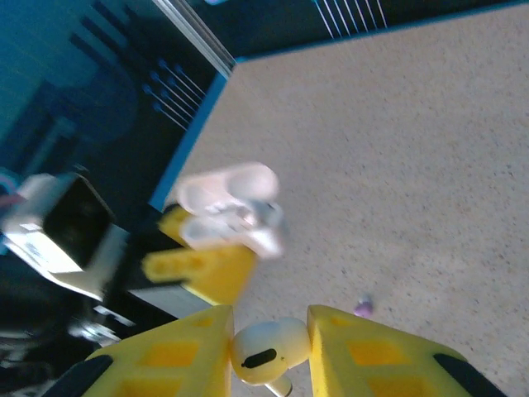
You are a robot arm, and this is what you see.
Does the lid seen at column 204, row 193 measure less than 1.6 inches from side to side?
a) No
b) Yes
b
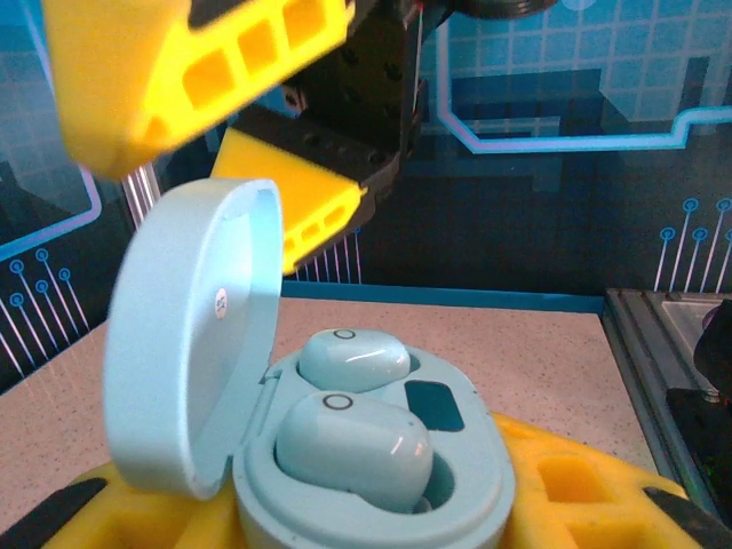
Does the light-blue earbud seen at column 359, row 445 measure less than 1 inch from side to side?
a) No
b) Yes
b
